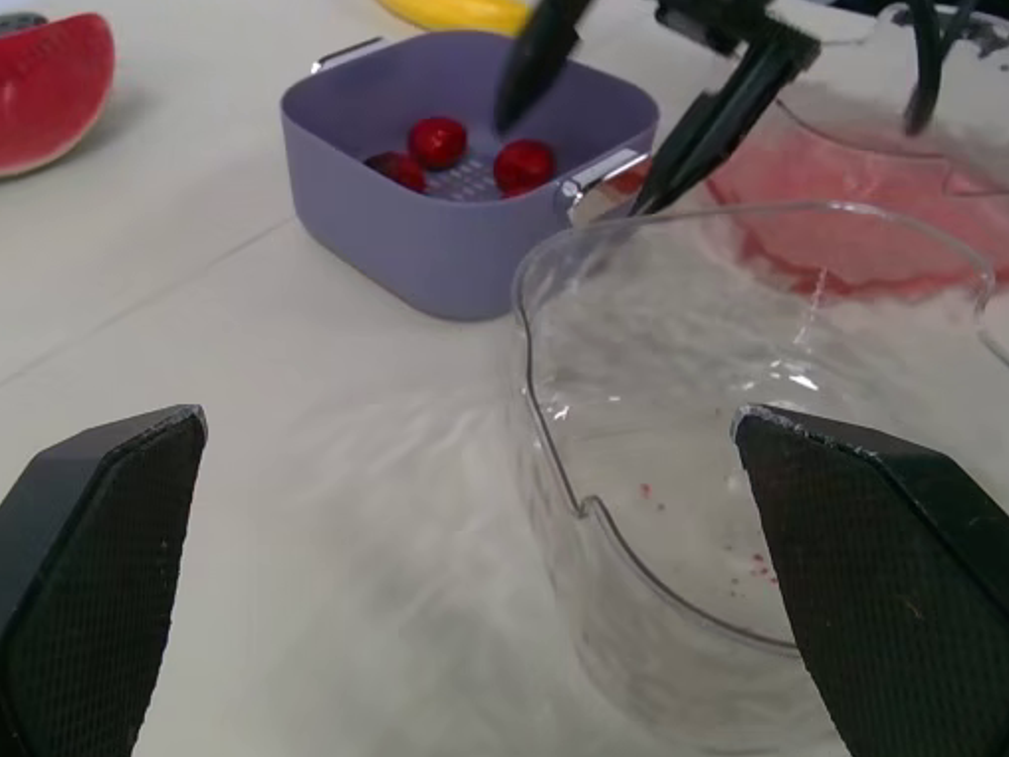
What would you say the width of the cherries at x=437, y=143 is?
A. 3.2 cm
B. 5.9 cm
A. 3.2 cm
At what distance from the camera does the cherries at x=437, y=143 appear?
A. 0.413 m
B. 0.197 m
A. 0.413 m
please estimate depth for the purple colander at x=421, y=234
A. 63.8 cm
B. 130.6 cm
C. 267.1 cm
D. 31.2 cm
D. 31.2 cm
